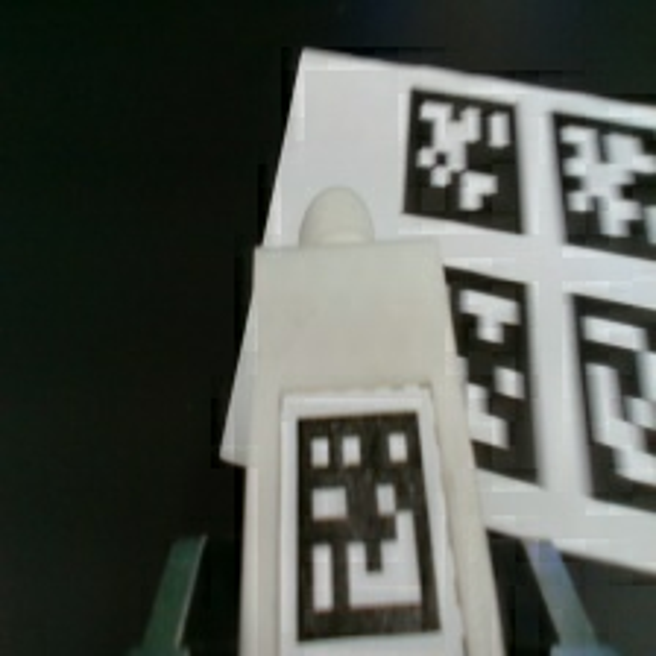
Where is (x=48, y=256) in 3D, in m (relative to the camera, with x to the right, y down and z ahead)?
(-0.108, -0.014, 0.176)

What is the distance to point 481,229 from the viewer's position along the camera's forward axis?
181 mm

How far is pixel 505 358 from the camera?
0.521ft

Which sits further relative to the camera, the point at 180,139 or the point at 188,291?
the point at 180,139

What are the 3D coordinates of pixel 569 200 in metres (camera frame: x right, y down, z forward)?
(0.096, -0.028, 0.188)

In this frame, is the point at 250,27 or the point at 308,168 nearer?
the point at 308,168

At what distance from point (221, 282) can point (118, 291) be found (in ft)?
0.121

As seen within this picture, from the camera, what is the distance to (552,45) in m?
0.228

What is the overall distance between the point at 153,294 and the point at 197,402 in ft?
0.110

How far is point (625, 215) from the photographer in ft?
0.606

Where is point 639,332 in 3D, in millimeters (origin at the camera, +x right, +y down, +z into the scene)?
(108, 2, 163)

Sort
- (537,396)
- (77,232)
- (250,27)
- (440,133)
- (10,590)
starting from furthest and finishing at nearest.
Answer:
(250,27) > (440,133) > (77,232) > (537,396) > (10,590)

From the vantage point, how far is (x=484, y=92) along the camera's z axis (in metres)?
0.214

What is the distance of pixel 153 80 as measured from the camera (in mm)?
217

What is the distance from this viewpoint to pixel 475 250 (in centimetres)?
17.7

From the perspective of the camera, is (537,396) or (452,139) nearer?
(537,396)

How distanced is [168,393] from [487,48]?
0.571ft

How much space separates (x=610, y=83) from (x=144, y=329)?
21.3 centimetres

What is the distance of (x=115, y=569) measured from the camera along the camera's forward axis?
0.133 m

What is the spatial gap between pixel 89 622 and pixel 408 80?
0.175 metres

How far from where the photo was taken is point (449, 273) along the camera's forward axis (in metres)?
0.173

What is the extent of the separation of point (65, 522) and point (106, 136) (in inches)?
4.07

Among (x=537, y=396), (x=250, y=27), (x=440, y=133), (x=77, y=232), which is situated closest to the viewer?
(x=537, y=396)
